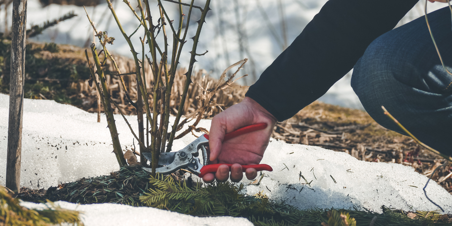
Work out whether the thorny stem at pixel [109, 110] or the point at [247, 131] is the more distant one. The point at [247, 131].
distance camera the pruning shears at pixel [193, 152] 55.3 cm.
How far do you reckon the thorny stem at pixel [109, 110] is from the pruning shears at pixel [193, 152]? 15.4 cm.
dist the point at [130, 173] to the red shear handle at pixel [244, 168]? 18.8 cm.
